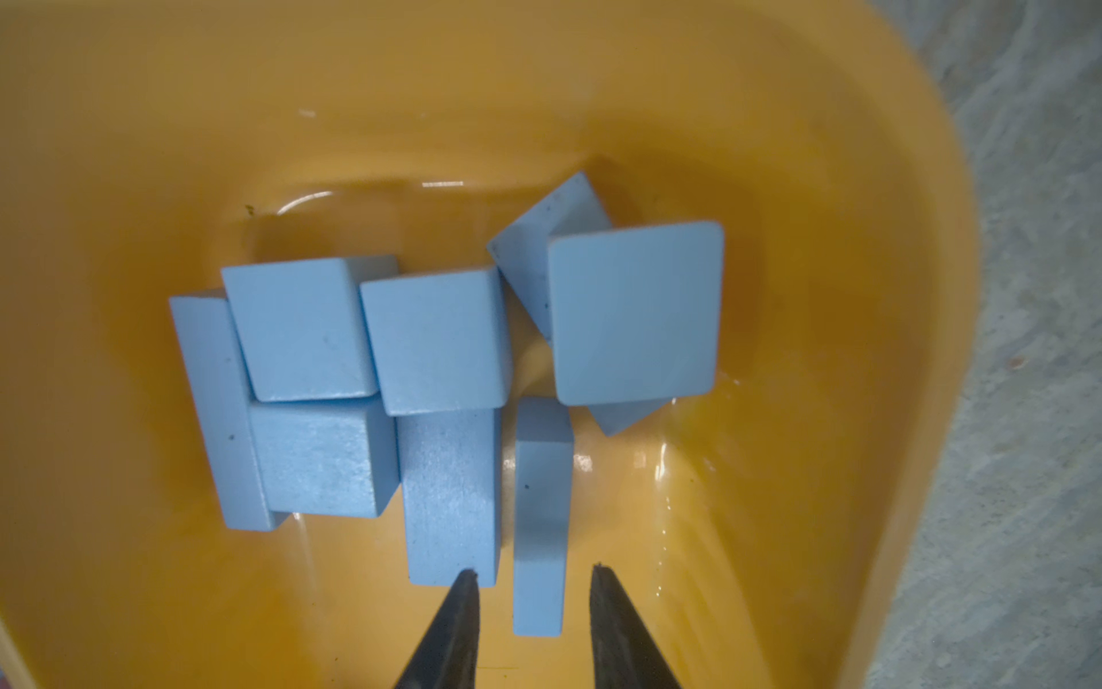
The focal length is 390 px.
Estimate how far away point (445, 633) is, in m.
0.07
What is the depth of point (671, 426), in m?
0.12
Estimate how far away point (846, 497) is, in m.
0.07
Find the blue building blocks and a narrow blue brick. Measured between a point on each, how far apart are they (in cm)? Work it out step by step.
Blue building blocks: pixel (438, 340), depth ≈ 8.9 cm
Narrow blue brick: pixel (536, 519), depth ≈ 10.4 cm
Offset in the image plane ≈ 4.9 cm
Depth offset = 10.4 - 8.9 = 1.5 cm
Total distance = sqrt(offset in the image plane^2 + depth offset^2) = sqrt(4.9^2 + 1.5^2) = 5.1 cm
